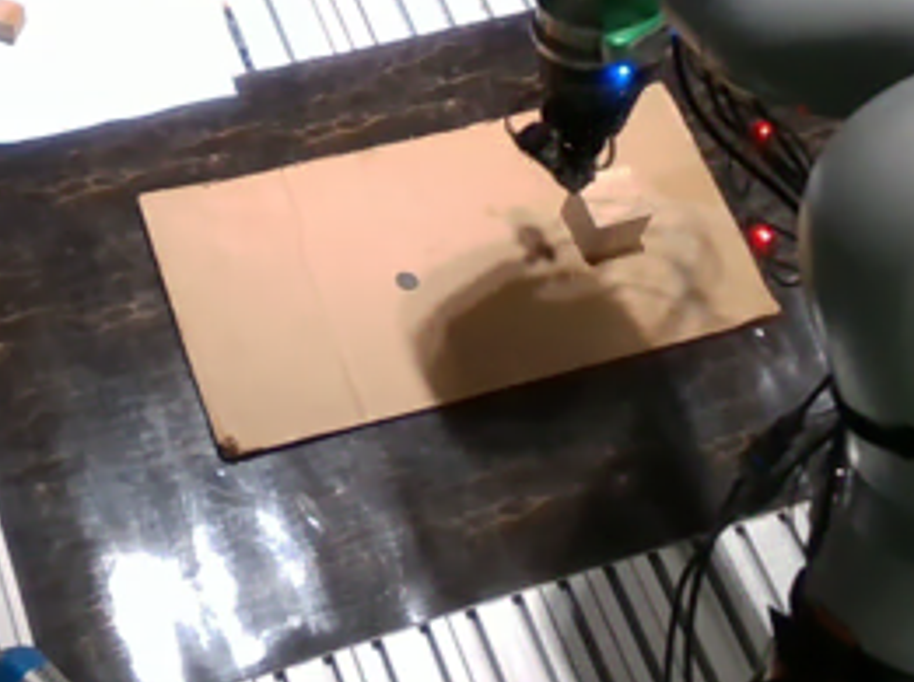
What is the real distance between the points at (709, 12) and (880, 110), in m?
0.146
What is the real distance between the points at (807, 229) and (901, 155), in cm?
6.4
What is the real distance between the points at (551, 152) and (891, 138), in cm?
51.5
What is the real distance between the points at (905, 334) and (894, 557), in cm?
18.2
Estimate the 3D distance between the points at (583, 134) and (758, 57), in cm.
39.1
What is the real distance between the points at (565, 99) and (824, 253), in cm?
47.8
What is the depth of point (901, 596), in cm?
90.4
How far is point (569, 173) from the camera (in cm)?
132.8
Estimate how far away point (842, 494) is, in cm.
94.1
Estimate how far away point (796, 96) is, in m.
0.898
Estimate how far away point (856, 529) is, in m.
0.923
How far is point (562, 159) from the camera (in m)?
1.287
